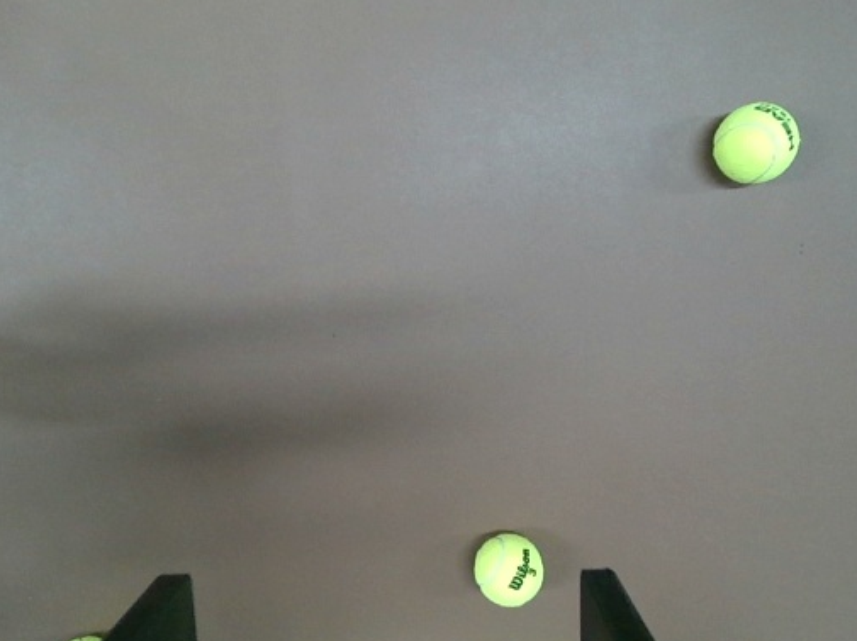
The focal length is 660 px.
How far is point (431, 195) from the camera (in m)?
0.61
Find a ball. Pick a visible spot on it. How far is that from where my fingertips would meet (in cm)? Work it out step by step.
Where the fingertips would meet: at (388, 580), depth ≈ 16.4 cm
Ball: at (508, 568), depth ≈ 63.1 cm
Ahead = object depth - fingertip depth = 63.1 - 16.4 = 46.7 cm
Right of the fingertips ≈ 8.4 cm
Down from the fingertips ≈ 15.9 cm
Straight-line distance = √(ahead² + right² + down²) = √(46.7² + 8.4² + 15.9²) = 50.0 cm
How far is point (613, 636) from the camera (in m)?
0.12
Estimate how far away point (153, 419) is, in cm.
66.5
